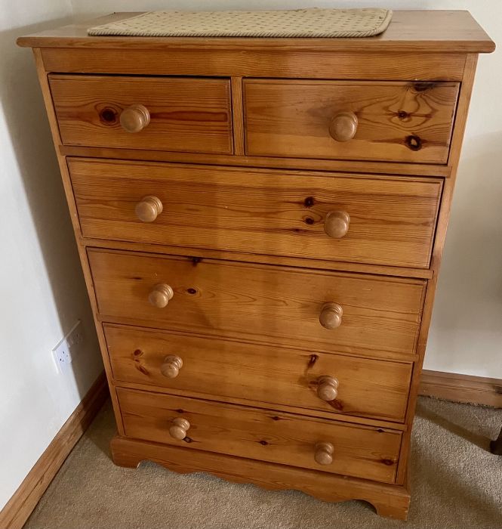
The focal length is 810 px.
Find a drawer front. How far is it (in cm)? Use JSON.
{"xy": [258, 210], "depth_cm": 163.3}
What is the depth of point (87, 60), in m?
1.565
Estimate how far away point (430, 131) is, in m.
1.490
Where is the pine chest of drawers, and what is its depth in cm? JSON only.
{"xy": [264, 238], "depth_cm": 166.3}
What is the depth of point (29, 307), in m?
1.956
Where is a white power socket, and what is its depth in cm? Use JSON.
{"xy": [69, 347], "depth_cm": 215.0}
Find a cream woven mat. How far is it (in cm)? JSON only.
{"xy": [253, 24], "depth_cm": 161.0}
